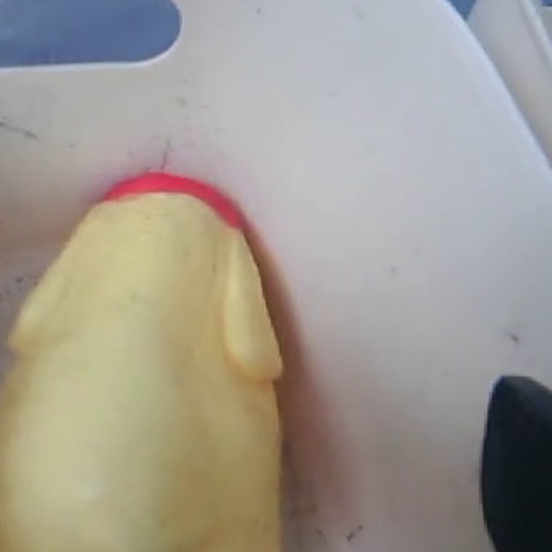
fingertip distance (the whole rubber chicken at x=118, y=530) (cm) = 7.3
